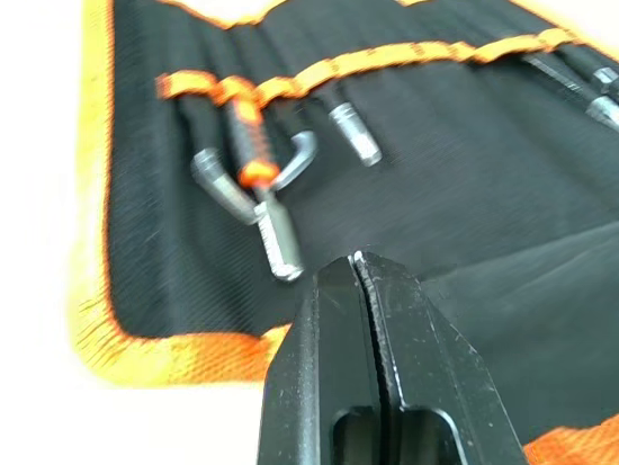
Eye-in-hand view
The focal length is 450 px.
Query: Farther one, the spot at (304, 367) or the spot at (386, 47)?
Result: The spot at (386, 47) is further away.
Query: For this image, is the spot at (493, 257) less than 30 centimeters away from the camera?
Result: Yes
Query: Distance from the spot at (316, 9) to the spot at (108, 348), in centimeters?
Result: Estimated: 15.8 centimeters.
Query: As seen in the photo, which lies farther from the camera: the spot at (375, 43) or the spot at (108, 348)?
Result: The spot at (375, 43) is deeper.
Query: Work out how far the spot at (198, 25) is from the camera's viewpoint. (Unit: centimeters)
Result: Roughly 17.7 centimeters.
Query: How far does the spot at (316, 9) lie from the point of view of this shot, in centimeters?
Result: Maybe 18.5 centimeters.
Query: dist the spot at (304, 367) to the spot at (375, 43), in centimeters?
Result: Straight line: 14.4 centimeters.
